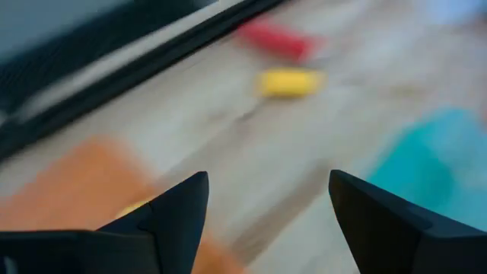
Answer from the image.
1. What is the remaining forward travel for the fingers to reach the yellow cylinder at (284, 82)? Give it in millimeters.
201 millimeters
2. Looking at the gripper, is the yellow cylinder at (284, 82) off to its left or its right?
Right
